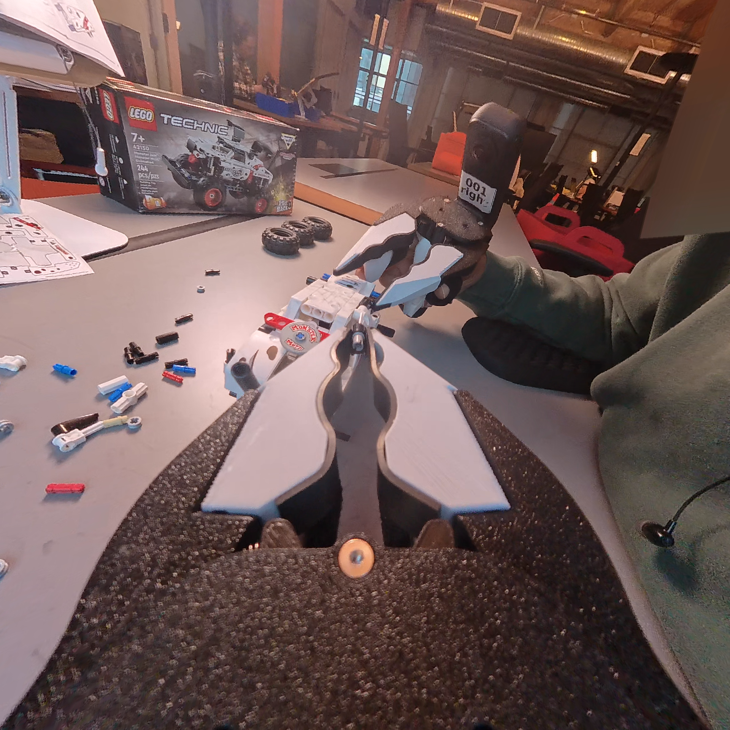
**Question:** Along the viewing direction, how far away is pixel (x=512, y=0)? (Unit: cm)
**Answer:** ~448.5 cm

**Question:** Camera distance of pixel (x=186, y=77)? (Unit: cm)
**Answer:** ~343.0 cm

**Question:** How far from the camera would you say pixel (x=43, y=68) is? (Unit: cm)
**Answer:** ~26.8 cm

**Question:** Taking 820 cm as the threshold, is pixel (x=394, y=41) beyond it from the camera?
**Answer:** no

